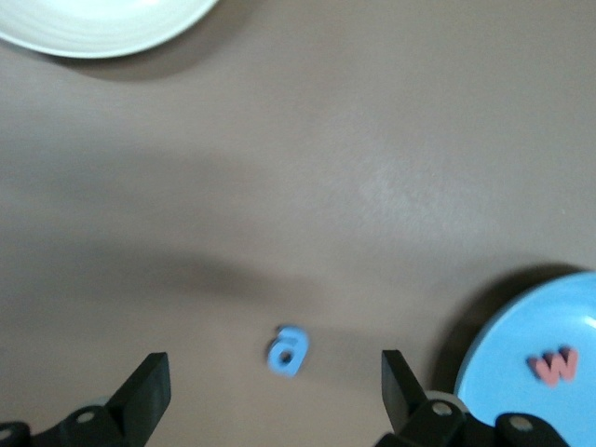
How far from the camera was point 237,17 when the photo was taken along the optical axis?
0.761ft

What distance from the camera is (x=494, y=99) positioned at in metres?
0.255

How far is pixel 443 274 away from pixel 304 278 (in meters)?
0.103

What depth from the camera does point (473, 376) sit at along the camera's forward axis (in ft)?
0.868

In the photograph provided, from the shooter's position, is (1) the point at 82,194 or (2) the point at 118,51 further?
(1) the point at 82,194

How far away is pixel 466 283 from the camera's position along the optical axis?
269 mm

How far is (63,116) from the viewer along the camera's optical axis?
0.227 meters

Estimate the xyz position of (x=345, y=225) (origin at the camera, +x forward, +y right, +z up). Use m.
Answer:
(0.255, 0.032, -0.001)

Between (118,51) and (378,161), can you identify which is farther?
(378,161)

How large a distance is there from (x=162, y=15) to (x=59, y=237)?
15.6cm

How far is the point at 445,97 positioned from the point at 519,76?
5.7 cm

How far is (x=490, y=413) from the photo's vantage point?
0.902ft

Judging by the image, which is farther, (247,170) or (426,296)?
(426,296)

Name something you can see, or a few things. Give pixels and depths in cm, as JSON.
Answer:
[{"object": "blue plate", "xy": [540, 350], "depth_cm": 27.5}]

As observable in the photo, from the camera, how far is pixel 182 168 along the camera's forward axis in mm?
239

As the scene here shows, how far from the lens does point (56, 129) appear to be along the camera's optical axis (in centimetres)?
22.8

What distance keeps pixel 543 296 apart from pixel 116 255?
0.307m

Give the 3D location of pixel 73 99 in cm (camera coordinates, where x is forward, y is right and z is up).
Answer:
(22.7, -14.4, 8.0)
